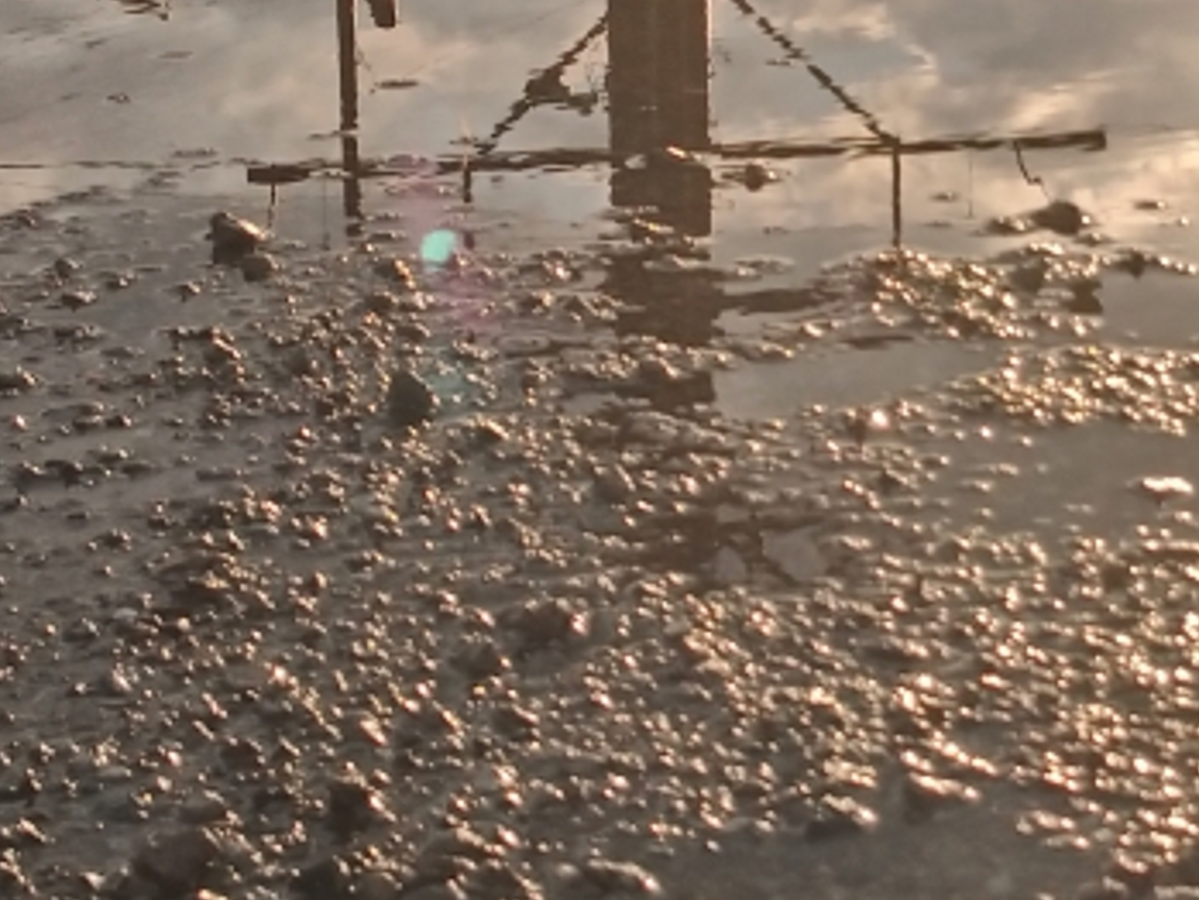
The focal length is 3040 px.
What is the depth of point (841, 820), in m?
4.00
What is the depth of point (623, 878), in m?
3.86
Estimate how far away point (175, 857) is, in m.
3.85
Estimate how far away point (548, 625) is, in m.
4.50
